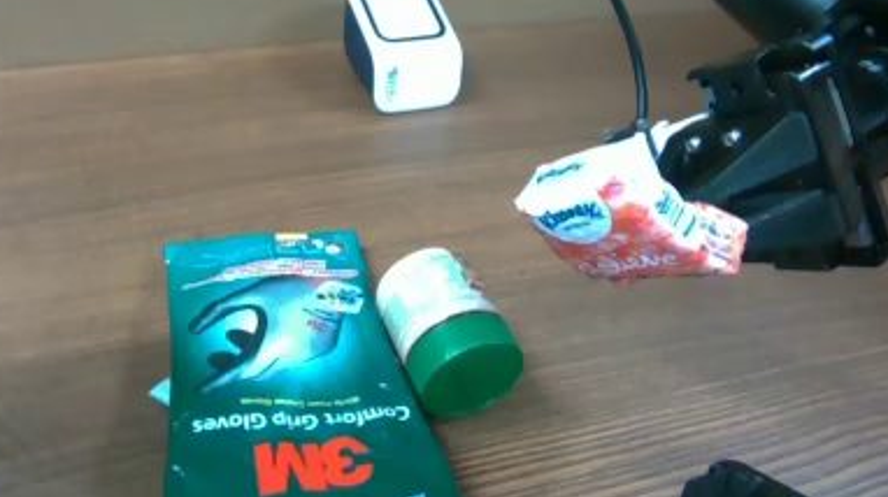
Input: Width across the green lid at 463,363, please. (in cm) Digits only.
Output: 6.2
